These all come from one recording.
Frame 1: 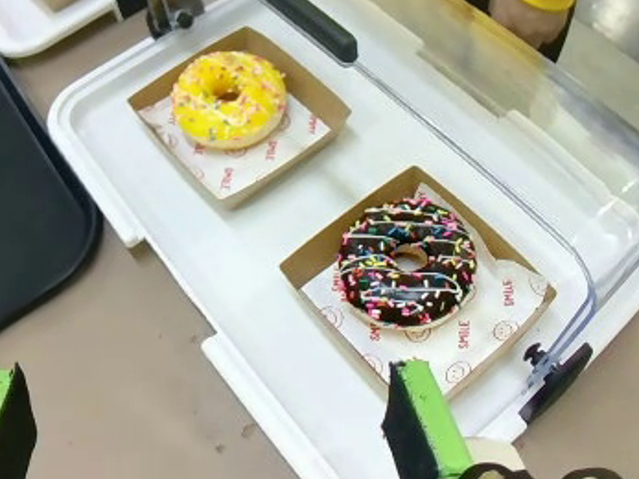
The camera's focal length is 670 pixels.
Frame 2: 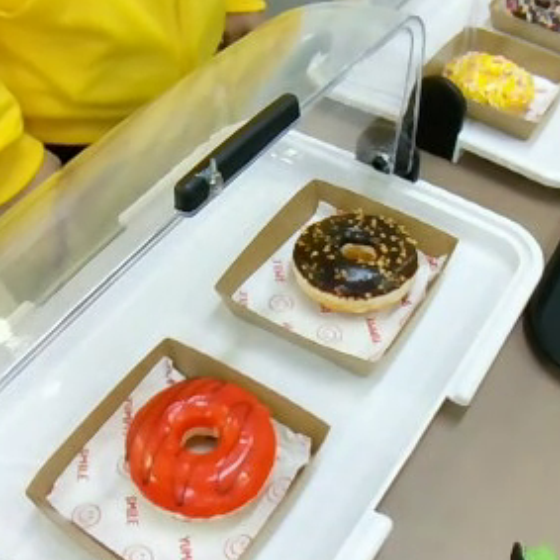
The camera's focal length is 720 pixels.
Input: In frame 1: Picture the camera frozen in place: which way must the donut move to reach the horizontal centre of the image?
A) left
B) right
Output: A
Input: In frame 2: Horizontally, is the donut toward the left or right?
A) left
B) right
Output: A
